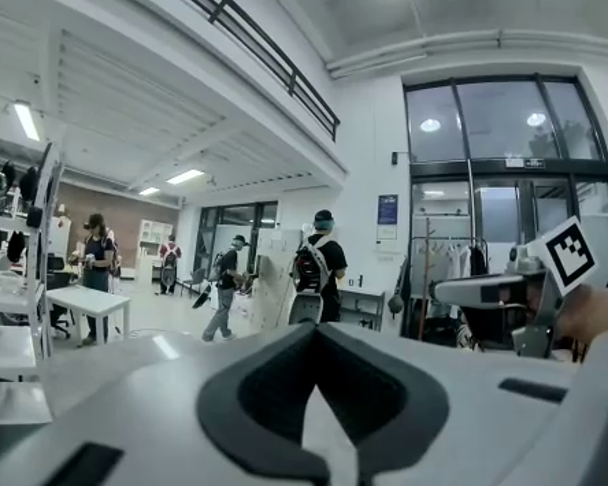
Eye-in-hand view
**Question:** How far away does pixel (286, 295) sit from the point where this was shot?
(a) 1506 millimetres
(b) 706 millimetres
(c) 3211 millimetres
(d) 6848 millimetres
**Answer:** c

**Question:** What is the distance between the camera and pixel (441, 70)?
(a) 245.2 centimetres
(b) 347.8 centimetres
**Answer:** a

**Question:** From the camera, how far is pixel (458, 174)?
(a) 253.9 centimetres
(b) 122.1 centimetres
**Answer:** a

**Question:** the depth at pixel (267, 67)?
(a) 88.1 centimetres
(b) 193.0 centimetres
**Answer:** b

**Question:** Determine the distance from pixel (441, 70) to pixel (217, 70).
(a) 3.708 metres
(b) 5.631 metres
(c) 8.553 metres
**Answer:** a

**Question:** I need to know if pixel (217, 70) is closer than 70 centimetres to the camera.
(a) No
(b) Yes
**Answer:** a

